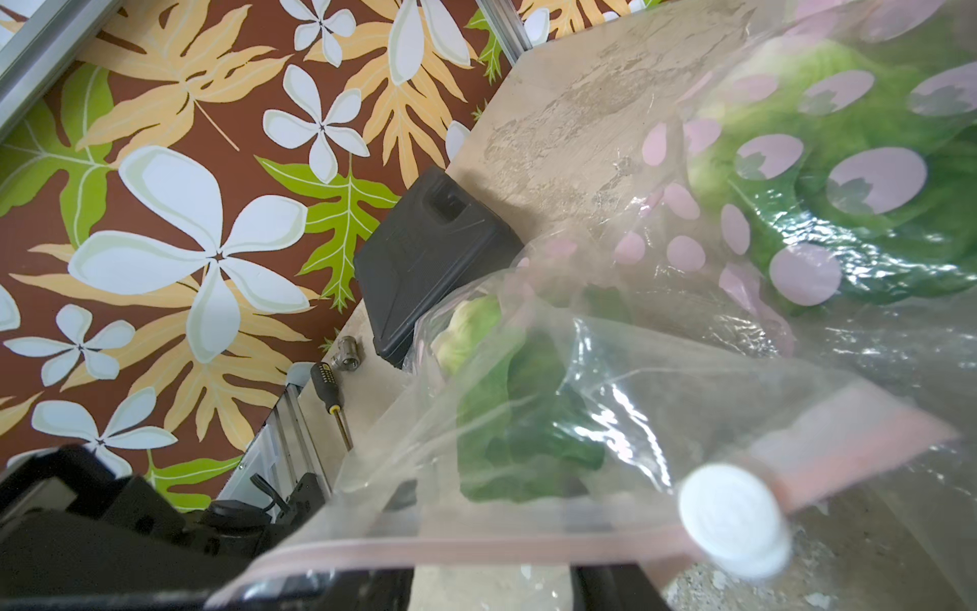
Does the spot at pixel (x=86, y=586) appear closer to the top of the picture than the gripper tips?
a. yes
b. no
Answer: b
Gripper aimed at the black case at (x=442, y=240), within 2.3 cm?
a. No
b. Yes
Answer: a
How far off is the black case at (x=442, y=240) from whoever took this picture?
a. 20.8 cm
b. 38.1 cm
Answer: b
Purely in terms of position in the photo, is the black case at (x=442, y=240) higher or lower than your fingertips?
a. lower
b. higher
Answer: b
